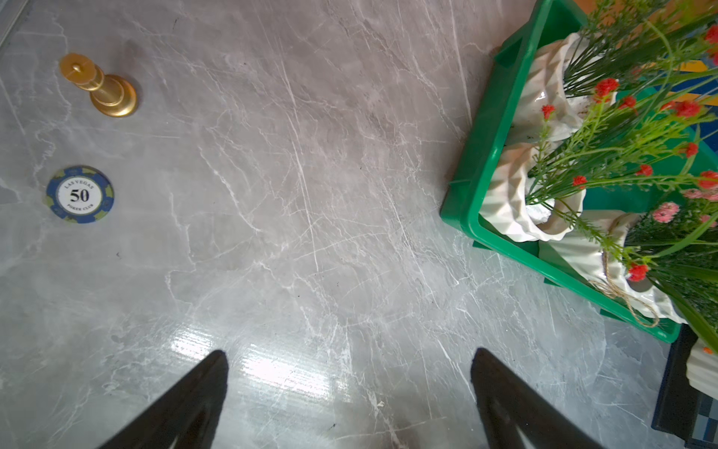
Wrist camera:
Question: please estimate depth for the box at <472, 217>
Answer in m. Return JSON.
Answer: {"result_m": 0.23}

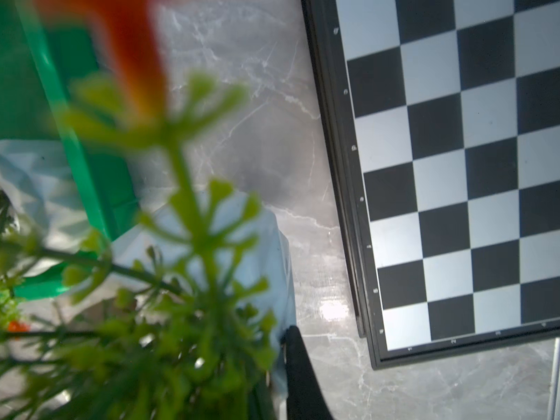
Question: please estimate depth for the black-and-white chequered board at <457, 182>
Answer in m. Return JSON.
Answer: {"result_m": 0.17}

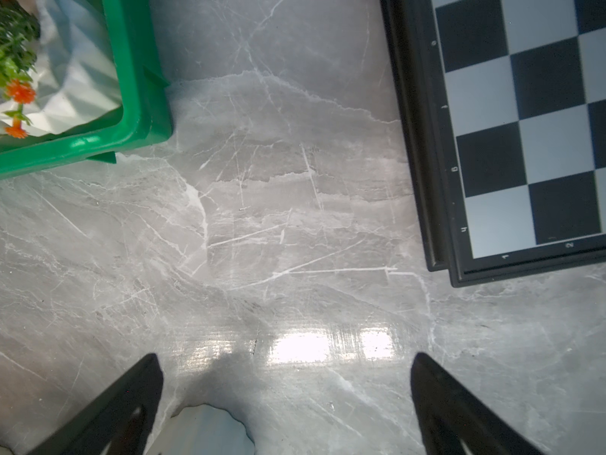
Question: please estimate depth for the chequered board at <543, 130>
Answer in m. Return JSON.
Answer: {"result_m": 0.16}

